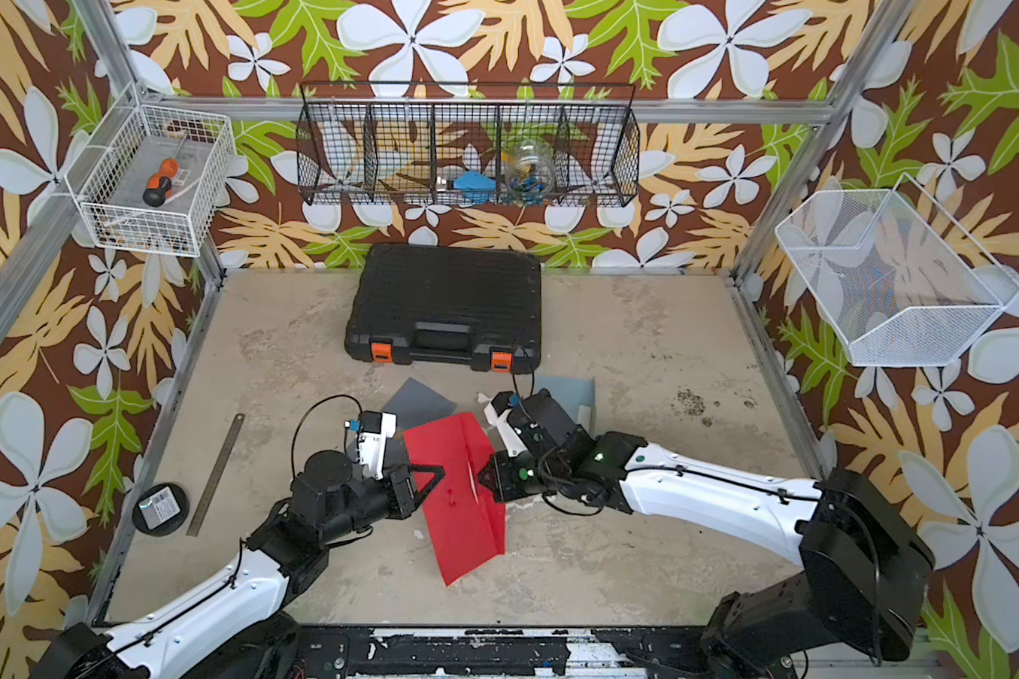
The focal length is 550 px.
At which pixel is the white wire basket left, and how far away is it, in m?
(150, 179), 0.822 m
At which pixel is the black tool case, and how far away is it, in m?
(447, 306), 1.061 m
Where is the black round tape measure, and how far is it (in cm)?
(161, 507), 87.9 cm
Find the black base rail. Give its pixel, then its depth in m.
(321, 660), 0.757 m
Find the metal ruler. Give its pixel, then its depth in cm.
(206, 498), 91.1 cm
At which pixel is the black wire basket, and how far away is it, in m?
(401, 143), 0.983 m
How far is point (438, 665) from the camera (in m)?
0.760
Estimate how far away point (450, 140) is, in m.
0.982
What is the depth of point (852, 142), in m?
0.936
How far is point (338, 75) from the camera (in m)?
0.920
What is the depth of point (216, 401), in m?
1.034
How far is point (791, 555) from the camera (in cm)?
47.0
